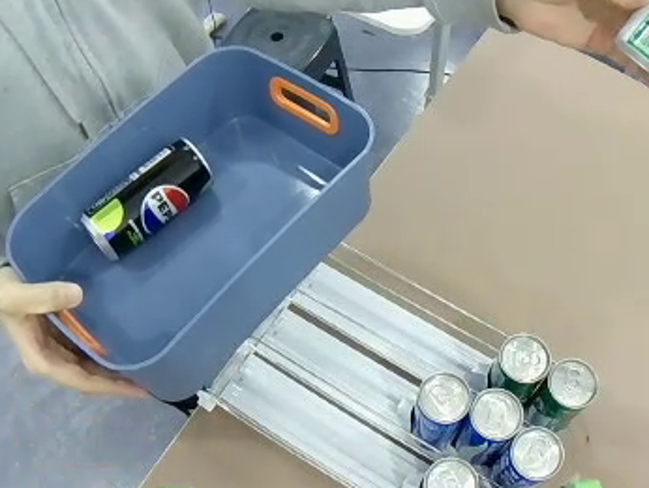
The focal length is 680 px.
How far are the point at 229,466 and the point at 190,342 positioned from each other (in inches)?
12.40

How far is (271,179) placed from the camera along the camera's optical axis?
0.628 meters

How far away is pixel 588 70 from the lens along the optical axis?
99.4cm

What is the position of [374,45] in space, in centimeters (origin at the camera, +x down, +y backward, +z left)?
(-69.0, -228.2, -16.5)

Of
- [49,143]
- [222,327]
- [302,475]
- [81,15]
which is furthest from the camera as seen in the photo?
[302,475]

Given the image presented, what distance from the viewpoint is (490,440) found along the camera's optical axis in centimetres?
59.9

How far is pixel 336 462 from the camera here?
28.60 inches

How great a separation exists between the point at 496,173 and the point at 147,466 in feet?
3.900

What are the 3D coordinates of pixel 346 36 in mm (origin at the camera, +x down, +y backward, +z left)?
(-734, -2315, -68)

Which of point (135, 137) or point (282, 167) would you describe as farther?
point (282, 167)

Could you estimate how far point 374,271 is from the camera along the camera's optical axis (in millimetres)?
846

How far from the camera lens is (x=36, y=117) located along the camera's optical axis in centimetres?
57.5

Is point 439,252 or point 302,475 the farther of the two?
point 439,252

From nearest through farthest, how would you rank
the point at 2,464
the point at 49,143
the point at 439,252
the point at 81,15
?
the point at 81,15 < the point at 49,143 < the point at 439,252 < the point at 2,464

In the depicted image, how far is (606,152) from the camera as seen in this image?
91.6 cm

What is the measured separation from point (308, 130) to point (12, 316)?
0.311 metres

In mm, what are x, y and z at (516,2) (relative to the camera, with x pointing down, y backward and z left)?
(-209, -540, -161)

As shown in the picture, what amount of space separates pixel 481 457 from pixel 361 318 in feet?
0.760

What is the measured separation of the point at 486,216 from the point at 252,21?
1102mm

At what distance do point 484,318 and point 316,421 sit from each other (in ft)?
0.792

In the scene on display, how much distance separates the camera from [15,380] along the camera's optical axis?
5.723 feet

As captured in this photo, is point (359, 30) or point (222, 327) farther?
point (359, 30)

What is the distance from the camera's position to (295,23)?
172.5cm
